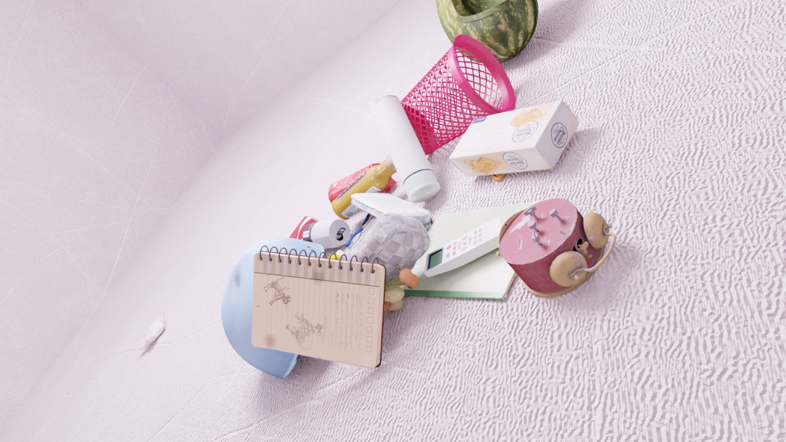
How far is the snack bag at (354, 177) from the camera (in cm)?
130.3
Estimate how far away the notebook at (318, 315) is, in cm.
87.2
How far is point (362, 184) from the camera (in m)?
1.183
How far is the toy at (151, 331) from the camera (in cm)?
167.6
